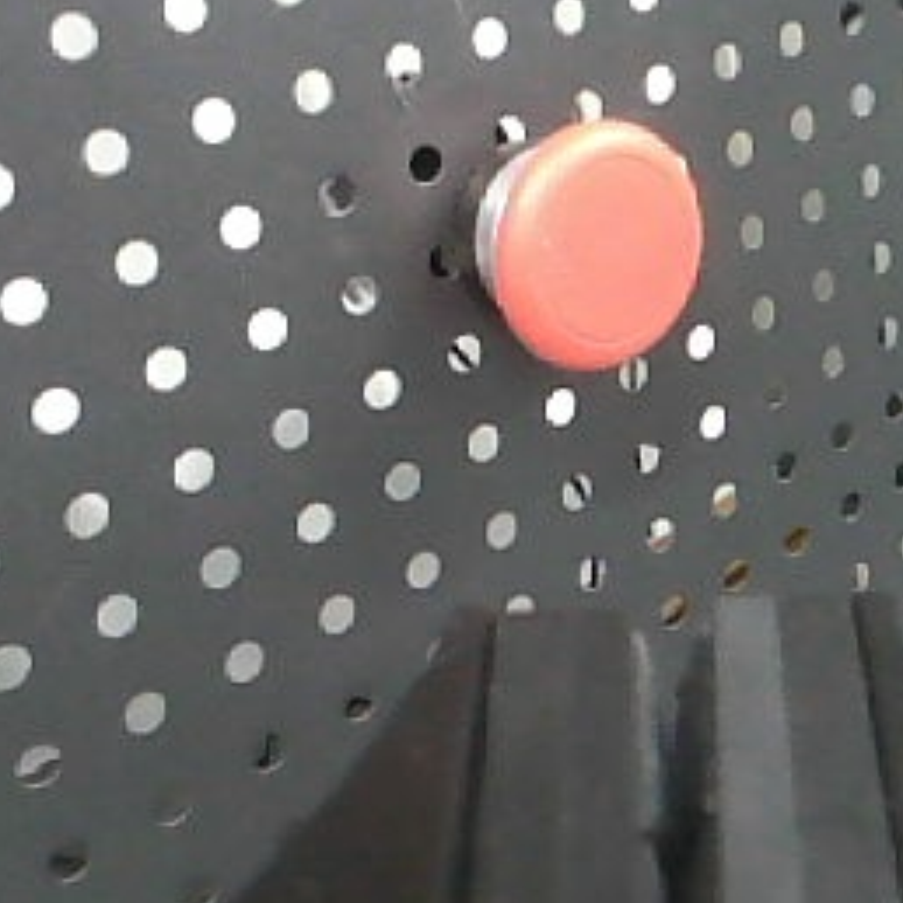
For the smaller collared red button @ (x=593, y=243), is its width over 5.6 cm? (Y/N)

N

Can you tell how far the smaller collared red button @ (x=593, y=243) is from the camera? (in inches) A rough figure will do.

10

